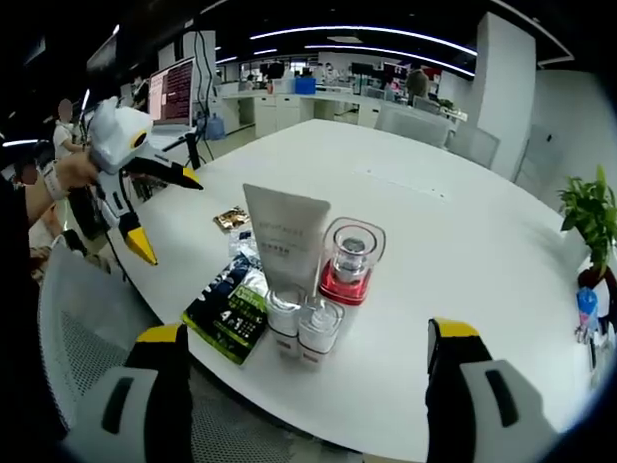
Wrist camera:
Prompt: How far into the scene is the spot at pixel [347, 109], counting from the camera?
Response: about 4156 millimeters

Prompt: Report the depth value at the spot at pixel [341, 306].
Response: about 141 millimeters

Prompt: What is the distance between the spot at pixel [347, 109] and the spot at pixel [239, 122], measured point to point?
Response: about 2419 millimeters

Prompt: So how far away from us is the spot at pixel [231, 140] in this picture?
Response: about 2910 millimeters

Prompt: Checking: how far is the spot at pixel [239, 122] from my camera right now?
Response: about 3376 millimeters

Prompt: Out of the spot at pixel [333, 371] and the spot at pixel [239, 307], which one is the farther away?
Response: the spot at pixel [239, 307]

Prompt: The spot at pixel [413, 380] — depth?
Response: about 181 millimeters

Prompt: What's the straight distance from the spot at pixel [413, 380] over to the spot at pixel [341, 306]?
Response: about 166 millimeters

